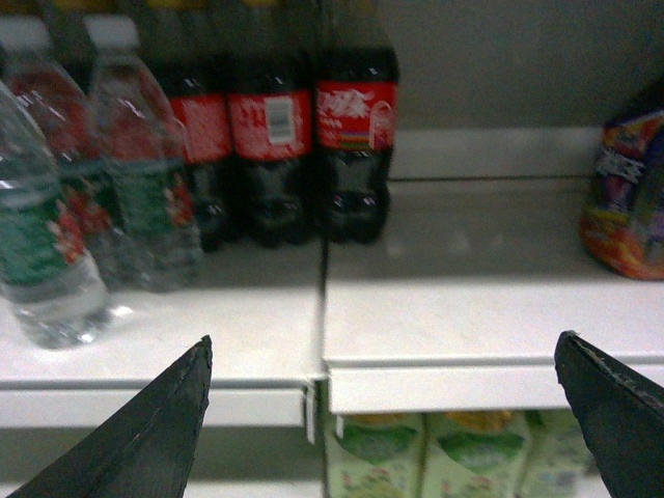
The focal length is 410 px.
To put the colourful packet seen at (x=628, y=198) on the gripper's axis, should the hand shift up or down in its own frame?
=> down
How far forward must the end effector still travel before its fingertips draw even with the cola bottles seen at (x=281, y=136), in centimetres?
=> 31.5cm
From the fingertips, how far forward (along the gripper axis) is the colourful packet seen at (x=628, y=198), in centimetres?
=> 26.0cm
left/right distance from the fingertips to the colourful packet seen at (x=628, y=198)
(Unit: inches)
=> right by 9.3in
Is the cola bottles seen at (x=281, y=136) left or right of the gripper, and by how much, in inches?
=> left by 2.7in
